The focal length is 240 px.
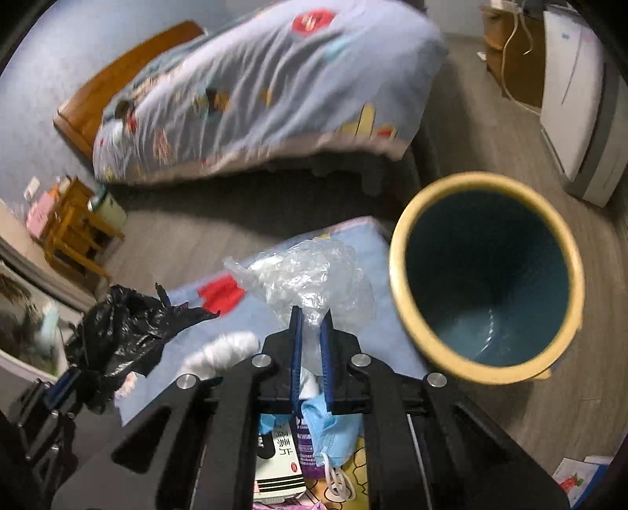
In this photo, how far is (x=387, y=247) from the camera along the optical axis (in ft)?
1.00

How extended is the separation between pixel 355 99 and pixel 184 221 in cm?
88.6

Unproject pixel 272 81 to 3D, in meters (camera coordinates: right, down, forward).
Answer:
(-0.069, -0.316, 0.345)

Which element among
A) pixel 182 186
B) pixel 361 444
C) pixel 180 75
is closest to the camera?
pixel 361 444

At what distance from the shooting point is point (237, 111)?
439mm

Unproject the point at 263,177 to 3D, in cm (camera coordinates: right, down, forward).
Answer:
(-17.3, -29.6, 84.7)

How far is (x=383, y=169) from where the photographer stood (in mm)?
427

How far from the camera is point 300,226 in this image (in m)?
0.67

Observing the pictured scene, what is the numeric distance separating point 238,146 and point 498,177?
0.51 m

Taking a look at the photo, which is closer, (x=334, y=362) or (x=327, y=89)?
(x=334, y=362)

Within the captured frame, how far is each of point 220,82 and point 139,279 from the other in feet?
2.81

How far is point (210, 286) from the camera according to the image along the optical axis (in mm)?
343

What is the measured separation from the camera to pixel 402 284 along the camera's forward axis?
231 mm

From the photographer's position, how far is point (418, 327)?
0.20 metres

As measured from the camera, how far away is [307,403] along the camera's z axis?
0.19 m

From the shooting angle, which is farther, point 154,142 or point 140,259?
point 140,259

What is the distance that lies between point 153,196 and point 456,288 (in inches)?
60.47
